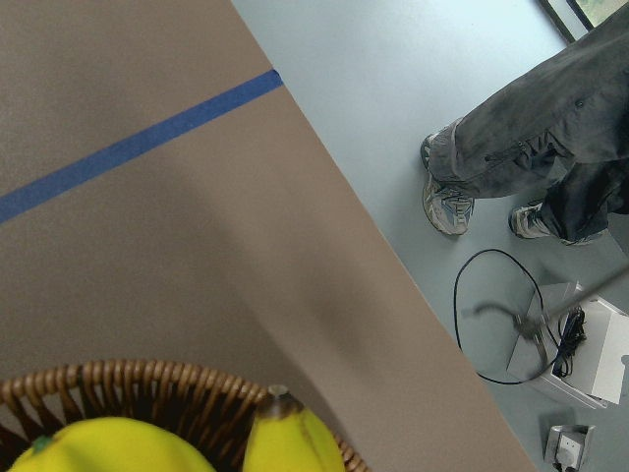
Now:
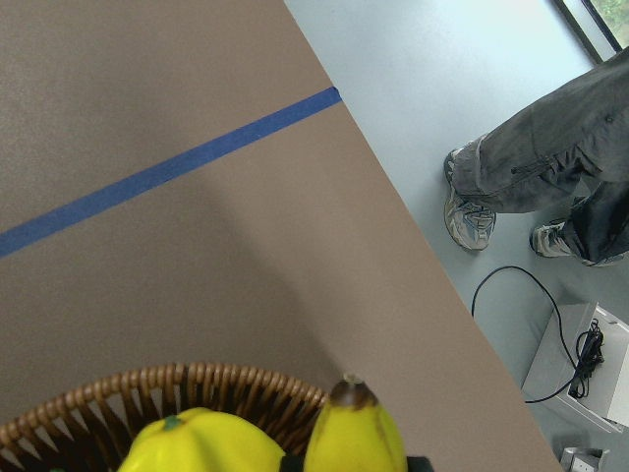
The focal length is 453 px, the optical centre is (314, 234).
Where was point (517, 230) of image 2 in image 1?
[496, 213]
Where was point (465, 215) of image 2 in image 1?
[443, 201]
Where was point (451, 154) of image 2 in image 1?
[427, 140]
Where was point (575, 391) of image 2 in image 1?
[559, 370]
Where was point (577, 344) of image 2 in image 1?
[559, 323]
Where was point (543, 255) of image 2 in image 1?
[522, 236]
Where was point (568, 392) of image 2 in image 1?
[552, 372]
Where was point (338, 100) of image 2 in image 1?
[279, 84]
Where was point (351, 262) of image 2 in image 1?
[299, 253]
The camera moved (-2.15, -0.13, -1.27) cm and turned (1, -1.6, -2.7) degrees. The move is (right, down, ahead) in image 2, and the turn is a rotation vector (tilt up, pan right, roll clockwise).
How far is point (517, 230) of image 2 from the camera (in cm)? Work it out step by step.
Match in image 1: (496, 213)
Lens distortion: small
Without the rotation = (496, 213) rotated by (-1, 1.6, 2.7) degrees = (511, 230)
Shift in x = 511 − 517 = -6 px, too small to triangulate
Estimated depth ≈ 128.8 cm
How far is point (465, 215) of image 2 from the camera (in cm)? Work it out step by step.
Match in image 1: (443, 201)
Lens distortion: small
Without the rotation = (443, 201) rotated by (-1, 1.6, 2.7) degrees = (458, 215)
Shift in x = 458 − 465 = -7 px, too small to triangulate
Estimated depth ≈ 119.6 cm
